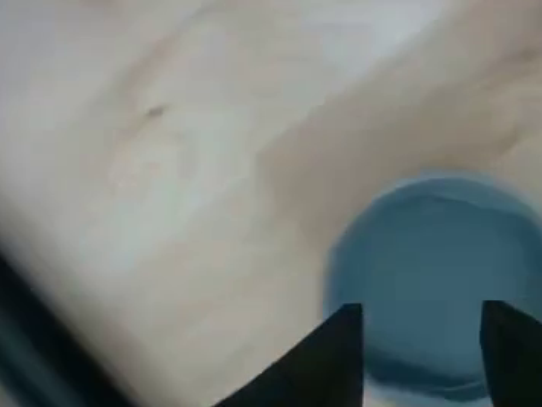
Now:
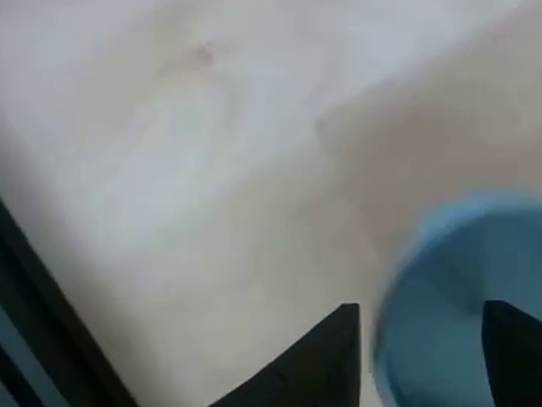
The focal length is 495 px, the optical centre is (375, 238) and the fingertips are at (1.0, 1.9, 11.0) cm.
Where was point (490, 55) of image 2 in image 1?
[399, 76]
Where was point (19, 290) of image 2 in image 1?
[38, 324]
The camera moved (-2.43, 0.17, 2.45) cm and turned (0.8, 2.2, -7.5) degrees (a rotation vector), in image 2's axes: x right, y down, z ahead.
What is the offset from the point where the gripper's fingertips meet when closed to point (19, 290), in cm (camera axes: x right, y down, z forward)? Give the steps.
Same point in image 1: (38, 324)
Lens distortion: small
Corrected for the turn = (38, 324) rotated by (-0.8, -2.2, 7.5) degrees = (0, 286)
Parallax in x = 0 - 19 = -19 px
Pixels from centre = 0 - 375 = -375 px
Depth = (focal length * move right - pixels from centre * move ahead) / parallax = (495 * (-2.43) - (-375) * 2.45) / (-19) = (-1202.85 - (-918.75)) / (-19) = -284.1 / (-19) = 15.0 cm
Right of the camera: about -10.9 cm
Down from the camera: about 1.6 cm
Offset = (right, down, depth) - fingertips = (-10.9, 1.6, 15.0) - (1.0, 1.9, 11.0) = (-11.9, -0.3, 4.0) cm
Between the fingers? no
